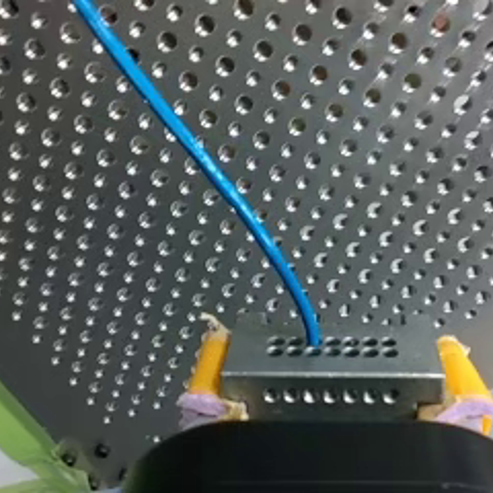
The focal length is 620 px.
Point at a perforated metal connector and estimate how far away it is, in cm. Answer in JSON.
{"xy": [362, 376], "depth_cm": 11.2}
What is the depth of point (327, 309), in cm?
37.9
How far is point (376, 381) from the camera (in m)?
0.11
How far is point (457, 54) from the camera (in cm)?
29.3
